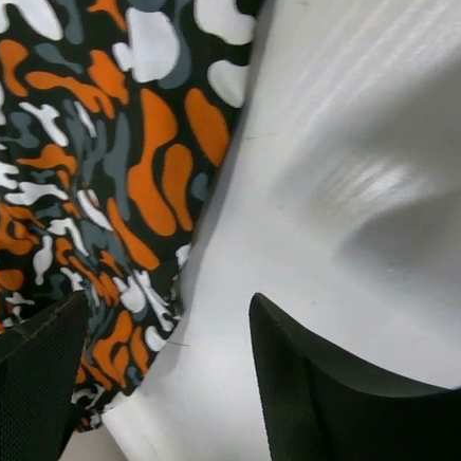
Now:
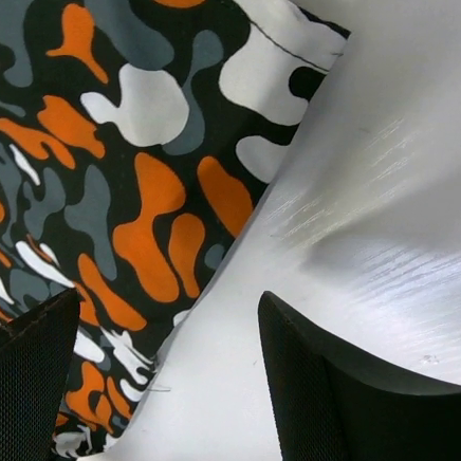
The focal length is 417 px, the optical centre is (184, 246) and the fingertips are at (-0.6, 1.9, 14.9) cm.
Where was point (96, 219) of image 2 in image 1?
[119, 162]
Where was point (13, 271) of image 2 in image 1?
[82, 222]
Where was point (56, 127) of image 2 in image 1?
[101, 80]
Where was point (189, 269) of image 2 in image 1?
[181, 201]
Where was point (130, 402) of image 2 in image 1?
[150, 352]
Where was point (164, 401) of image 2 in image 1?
[192, 344]
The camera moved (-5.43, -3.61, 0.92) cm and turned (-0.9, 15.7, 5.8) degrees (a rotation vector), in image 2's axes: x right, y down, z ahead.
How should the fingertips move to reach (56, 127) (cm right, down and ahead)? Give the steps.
In image 1: (101, 80)
Lens distortion: small
Corrected for the turn = (101, 80) rotated by (0.9, -15.7, -5.8) degrees = (-49, 71)
Shift in x = -49 - 56 = -105 px
Pixels from centre = -49 - 184 = -233 px
Depth = (focal length × move right - pixels from centre × move ahead) / shift = (417 × (-5.43) - (-233) × 0.92) / (-105) = (-2264.31 - (-214.36)) / (-105) = -2049.95 / (-105) = 19.5 cm
Right of the camera = (x - centre x) × depth / focal length = (56 - 184) × 19.5 / 417 = -6.0 cm
Down from the camera = (y - centre y) × depth / focal length = (127 - 246) × 19.5 / 417 = -5.6 cm
From the fingertips = (right, down, depth) - fingertips = (-6.0, -5.6, 19.5) - (-0.6, 1.9, 14.9) = (-5.4, -7.5, 4.6) cm
Between the fingers? no
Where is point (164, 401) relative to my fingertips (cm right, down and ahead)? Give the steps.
In image 1: (192, 344)
Lens distortion: small
Corrected for the turn = (192, 344) rotated by (0.9, -15.7, -5.8) degrees = (86, 344)
Shift in x = 86 - 164 = -78 px
Pixels from centre = 86 - 184 = -98 px
Depth = (focal length × move right - pixels from centre × move ahead) / shift = (417 × (-5.43) - (-98) × 0.92) / (-78) = (-2264.31 - (-90.16)) / (-78) = -2174.15 / (-78) = 27.9 cm
Right of the camera = (x - centre x) × depth / focal length = (164 - 184) × 27.9 / 417 = -1.3 cm
Down from the camera = (y - centre y) × depth / focal length = (401 - 246) × 27.9 / 417 = 10.4 cm
From the fingertips = (right, down, depth) - fingertips = (-1.3, 10.4, 27.9) - (-0.6, 1.9, 14.9) = (-0.7, 8.5, 13.0) cm
Between the fingers? no
